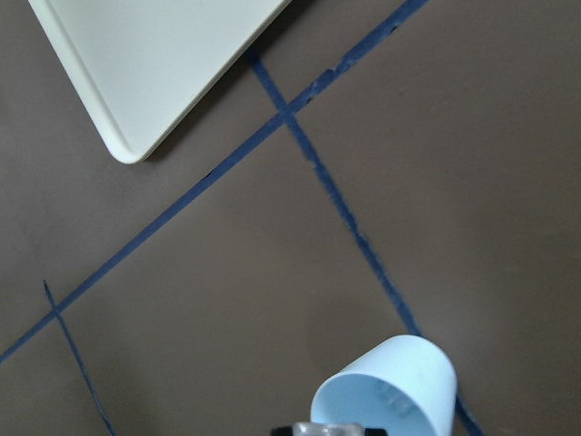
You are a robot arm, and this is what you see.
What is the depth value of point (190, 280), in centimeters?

Approximately 41.8 centimeters.

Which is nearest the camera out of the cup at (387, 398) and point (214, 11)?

The cup at (387, 398).

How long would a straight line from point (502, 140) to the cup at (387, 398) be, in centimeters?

Approximately 18.5 centimeters.

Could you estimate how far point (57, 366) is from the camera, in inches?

Approximately 21.9 inches.

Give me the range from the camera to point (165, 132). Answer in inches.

Approximately 15.3 inches.

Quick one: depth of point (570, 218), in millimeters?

Approximately 254 millimeters.

